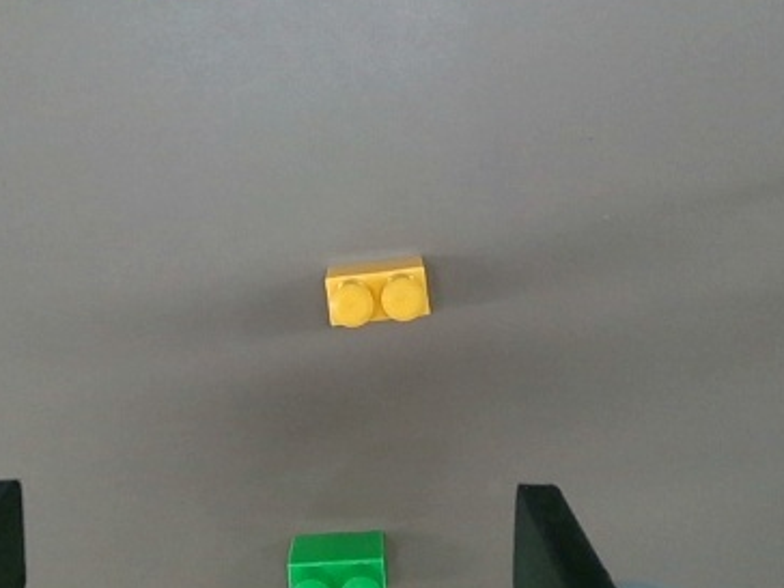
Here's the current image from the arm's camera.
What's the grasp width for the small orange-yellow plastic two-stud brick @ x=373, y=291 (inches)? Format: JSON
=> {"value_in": 1.4}
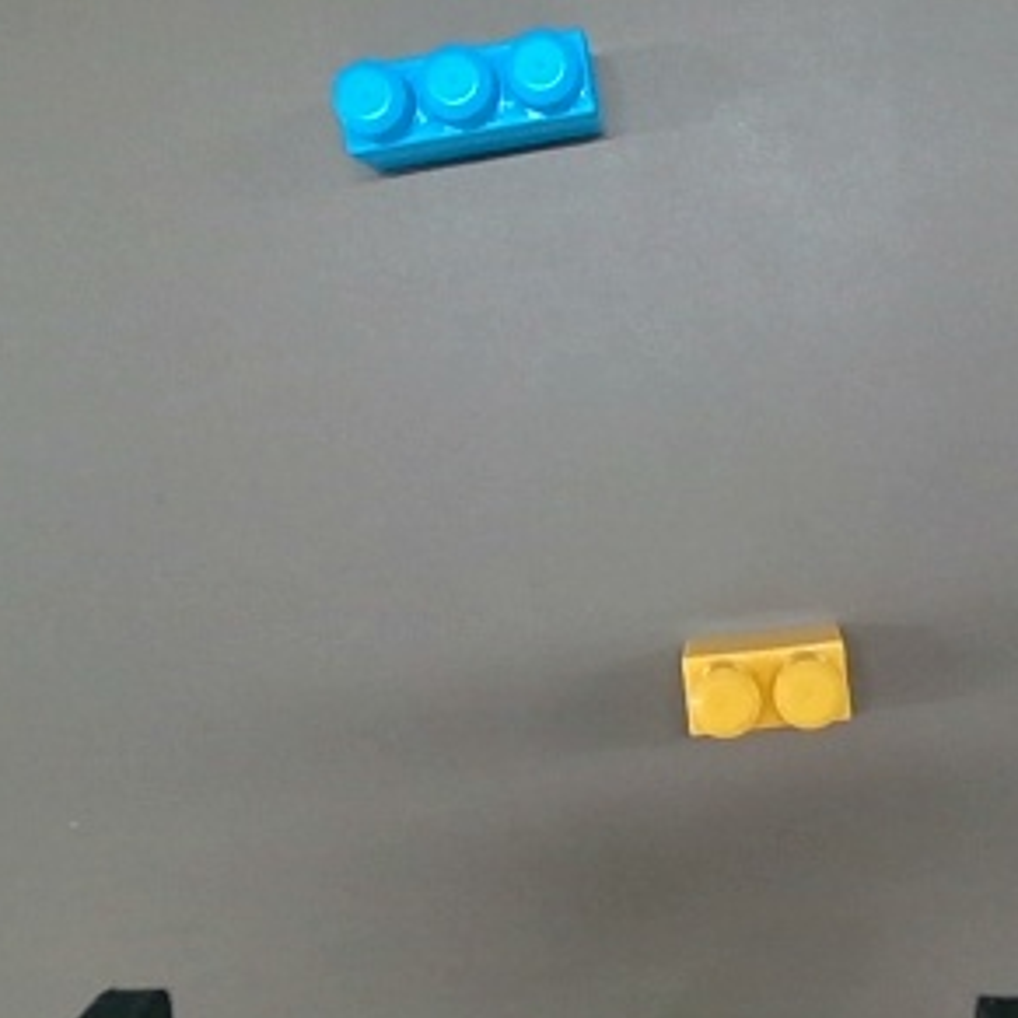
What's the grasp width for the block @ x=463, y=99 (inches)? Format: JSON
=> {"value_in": 1.6}
